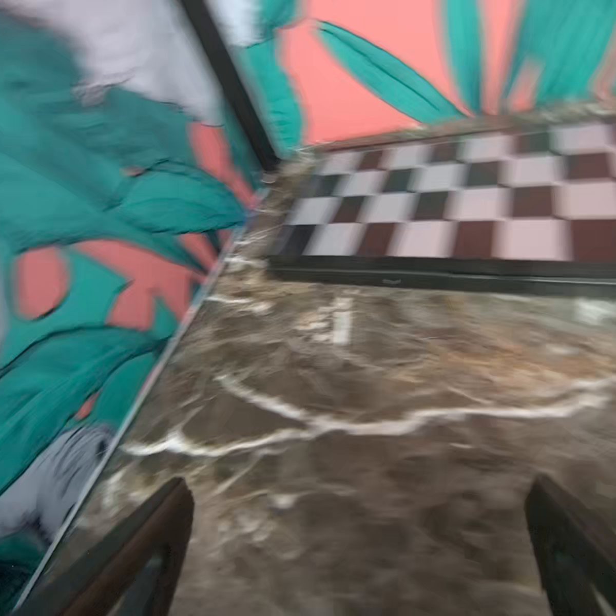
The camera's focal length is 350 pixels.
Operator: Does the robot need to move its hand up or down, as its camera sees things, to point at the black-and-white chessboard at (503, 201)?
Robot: Shift up.
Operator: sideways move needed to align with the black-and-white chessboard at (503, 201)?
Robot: About 96mm right.
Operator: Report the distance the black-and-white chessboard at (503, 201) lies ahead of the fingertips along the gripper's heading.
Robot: The black-and-white chessboard at (503, 201) is 167mm ahead.
